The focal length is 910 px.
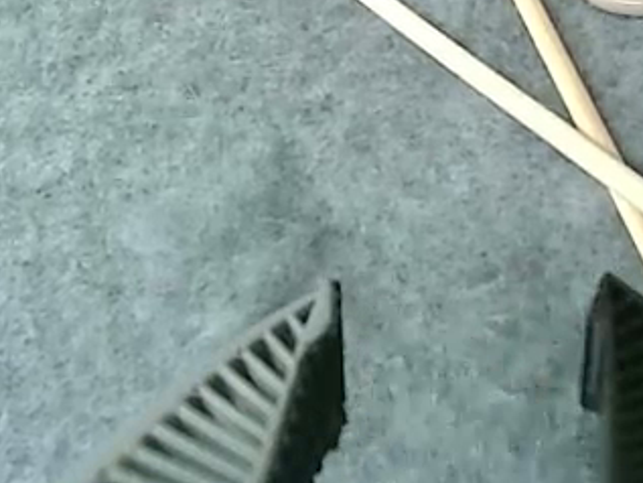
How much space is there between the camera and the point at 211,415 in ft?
0.34

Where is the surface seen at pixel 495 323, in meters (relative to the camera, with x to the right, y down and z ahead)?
(0.034, 0.016, 0.179)

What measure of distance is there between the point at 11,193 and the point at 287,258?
3.06 inches

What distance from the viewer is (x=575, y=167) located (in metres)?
0.18

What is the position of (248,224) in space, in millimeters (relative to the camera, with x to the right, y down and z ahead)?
(-16, -4, 208)

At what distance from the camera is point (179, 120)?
0.740 feet

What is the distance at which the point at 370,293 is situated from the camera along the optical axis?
19.1 centimetres

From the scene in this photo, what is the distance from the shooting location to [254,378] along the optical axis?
10.9cm

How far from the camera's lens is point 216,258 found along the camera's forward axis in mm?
208

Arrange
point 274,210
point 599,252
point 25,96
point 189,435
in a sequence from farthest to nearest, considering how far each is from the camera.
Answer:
point 25,96 → point 274,210 → point 599,252 → point 189,435

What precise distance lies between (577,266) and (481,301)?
0.79 inches

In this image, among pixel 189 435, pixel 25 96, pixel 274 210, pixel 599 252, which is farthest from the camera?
pixel 25 96

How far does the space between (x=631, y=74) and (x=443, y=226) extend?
0.172 ft

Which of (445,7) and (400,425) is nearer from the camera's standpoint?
(400,425)

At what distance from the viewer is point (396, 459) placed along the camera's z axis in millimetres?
177

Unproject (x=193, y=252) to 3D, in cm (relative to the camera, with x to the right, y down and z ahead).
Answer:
(-2.8, 0.2, 21.0)

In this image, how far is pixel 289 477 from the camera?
0.10 metres

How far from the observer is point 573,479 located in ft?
0.54

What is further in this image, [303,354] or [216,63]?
[216,63]

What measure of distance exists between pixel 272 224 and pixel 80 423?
0.06 m

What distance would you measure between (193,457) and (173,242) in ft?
0.39

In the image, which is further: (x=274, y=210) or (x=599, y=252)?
(x=274, y=210)
